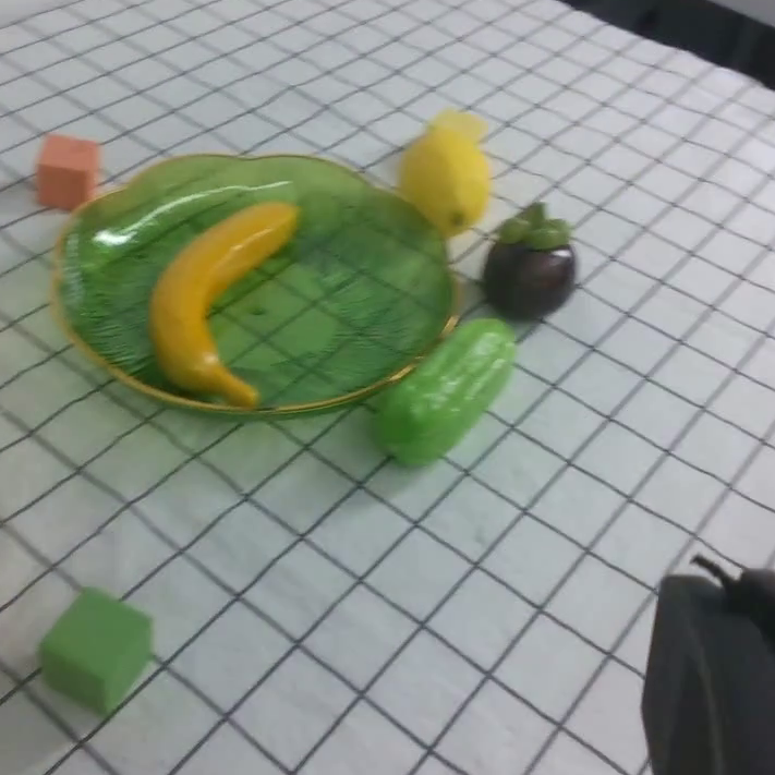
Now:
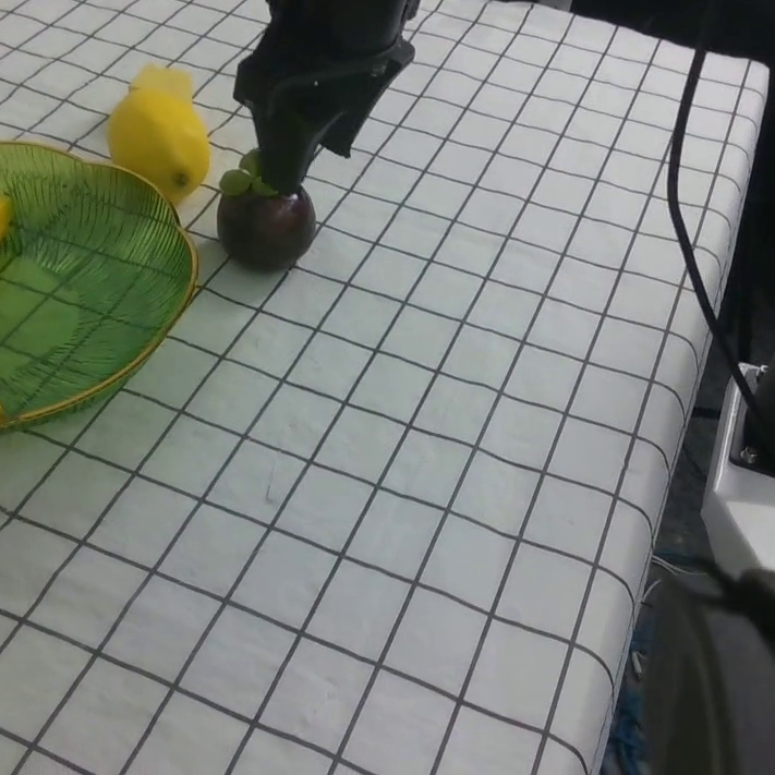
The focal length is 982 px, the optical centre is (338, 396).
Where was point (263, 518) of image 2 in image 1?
[470, 555]
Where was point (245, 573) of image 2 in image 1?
[445, 604]
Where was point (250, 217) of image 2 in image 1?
[516, 266]
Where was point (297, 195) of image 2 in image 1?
[566, 253]
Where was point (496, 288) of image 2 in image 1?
[744, 382]
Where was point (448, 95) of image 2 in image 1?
[731, 183]
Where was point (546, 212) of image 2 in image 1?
out of view
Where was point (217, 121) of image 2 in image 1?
[497, 170]
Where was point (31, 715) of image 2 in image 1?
[229, 687]
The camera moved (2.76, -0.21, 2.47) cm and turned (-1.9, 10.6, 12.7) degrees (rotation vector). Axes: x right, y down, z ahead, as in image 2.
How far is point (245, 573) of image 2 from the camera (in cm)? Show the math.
In image 1: (445, 604)
Lens distortion: small
Corrected for the turn = (445, 604) rotated by (1.9, -10.6, -12.7) degrees = (303, 561)
Shift in x = 303 - 245 = 58 px
Pixels from centre = 303 - 338 = -35 px
Depth = (focal length * move right - pixels from centre * move ahead) / shift = (982 * 2.76 - (-35) * 2.47) / 58 = (2710.32 - (-86.45)) / 58 = 2796.77 / 58 = 48.2 cm
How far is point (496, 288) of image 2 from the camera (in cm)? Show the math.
In image 1: (744, 382)
Lens distortion: small
Corrected for the turn = (744, 382) rotated by (1.9, -10.6, -12.7) degrees = (531, 286)
Shift in x = 531 - 496 = 35 px
Pixels from centre = 531 - 338 = 193 px
Depth = (focal length * move right - pixels from centre * move ahead) / shift = (982 * 2.76 - 193 * 2.47) / 35 = (2710.32 - 476.71) / 35 = 2233.61 / 35 = 63.8 cm
